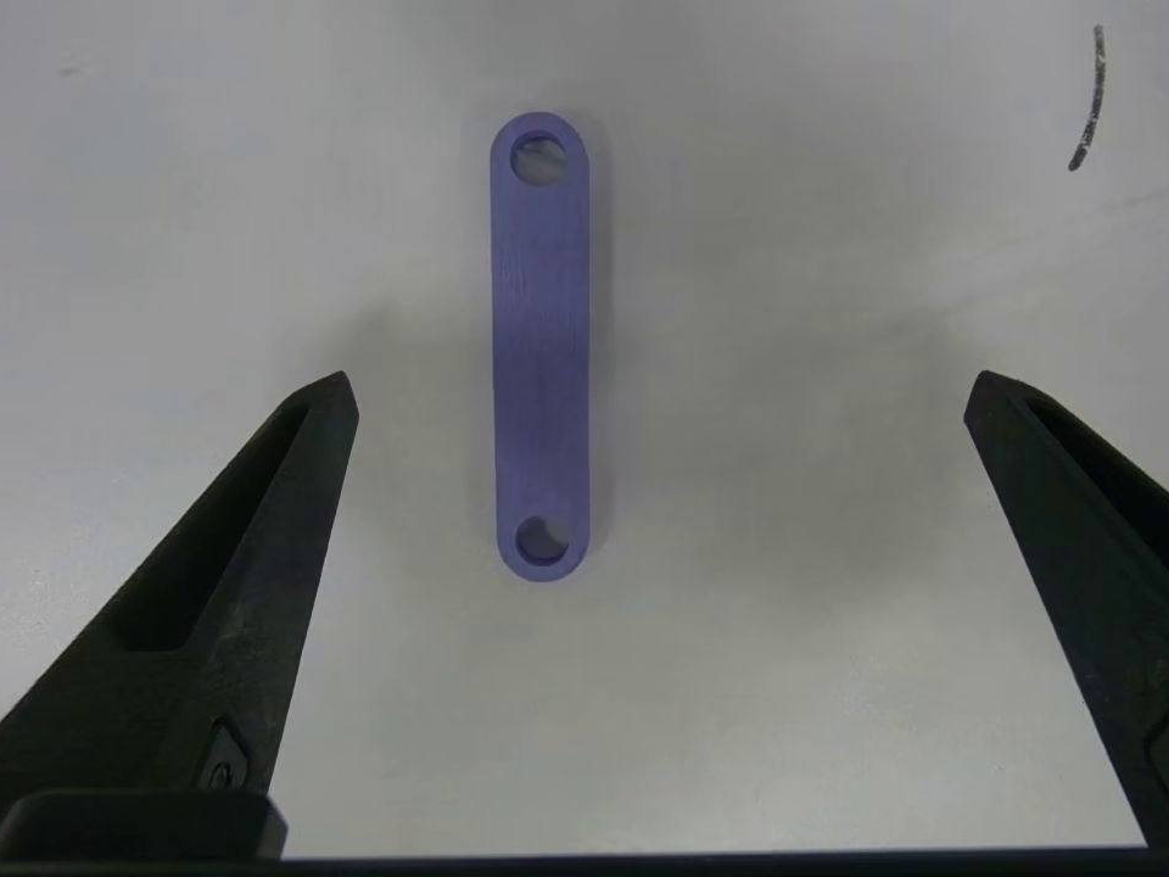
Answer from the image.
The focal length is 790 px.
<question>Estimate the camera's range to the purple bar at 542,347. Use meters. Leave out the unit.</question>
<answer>0.148</answer>
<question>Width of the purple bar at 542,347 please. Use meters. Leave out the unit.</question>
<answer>0.018</answer>
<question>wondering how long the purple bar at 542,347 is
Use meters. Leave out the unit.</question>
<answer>0.088</answer>
